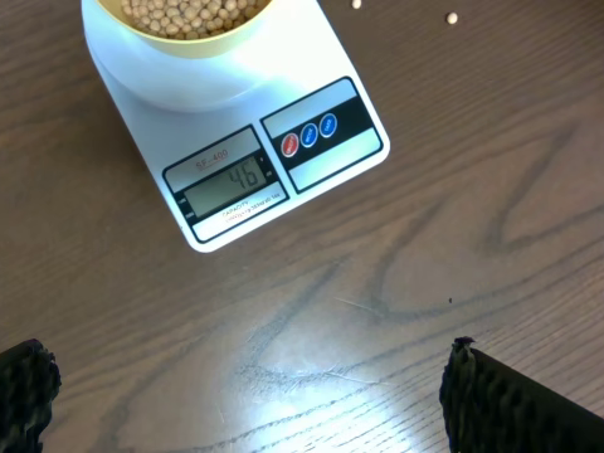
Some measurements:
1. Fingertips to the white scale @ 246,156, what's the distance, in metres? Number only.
0.192
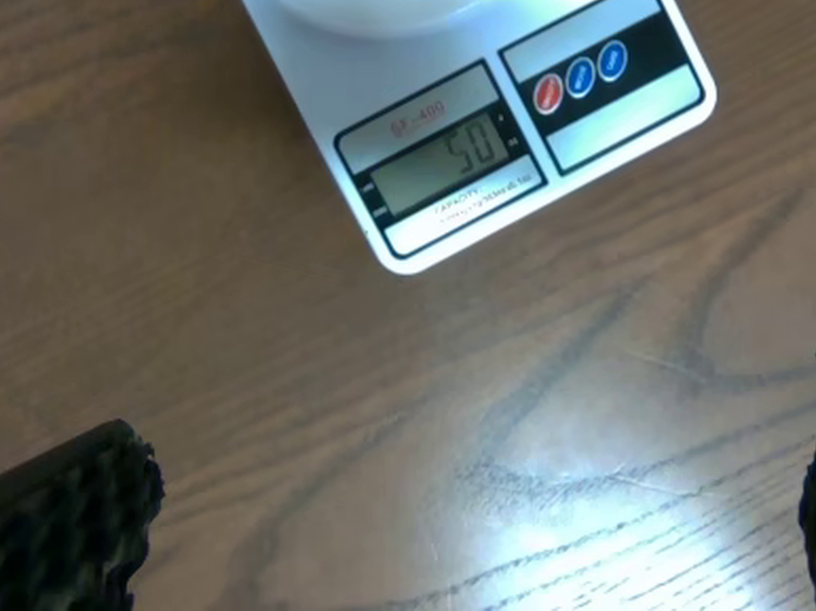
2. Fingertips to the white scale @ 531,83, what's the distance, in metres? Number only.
0.198
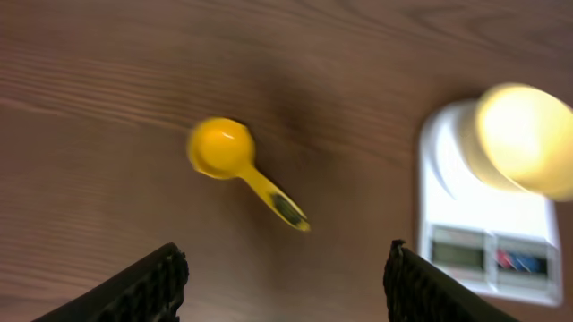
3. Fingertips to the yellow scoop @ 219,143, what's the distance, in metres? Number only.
0.234
